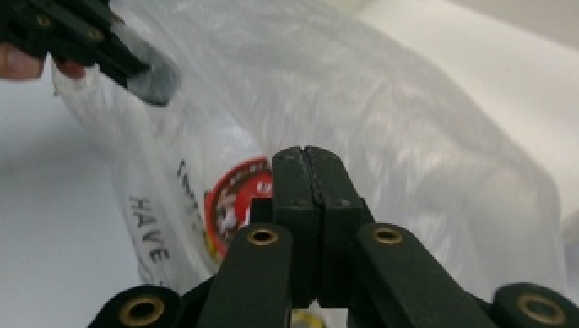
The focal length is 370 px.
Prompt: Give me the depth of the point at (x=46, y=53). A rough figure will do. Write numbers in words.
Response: eighteen centimetres

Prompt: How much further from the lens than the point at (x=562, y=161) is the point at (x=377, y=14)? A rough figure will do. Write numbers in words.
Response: twelve centimetres

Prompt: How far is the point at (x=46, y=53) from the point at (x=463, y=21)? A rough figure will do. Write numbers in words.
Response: thirty-six centimetres

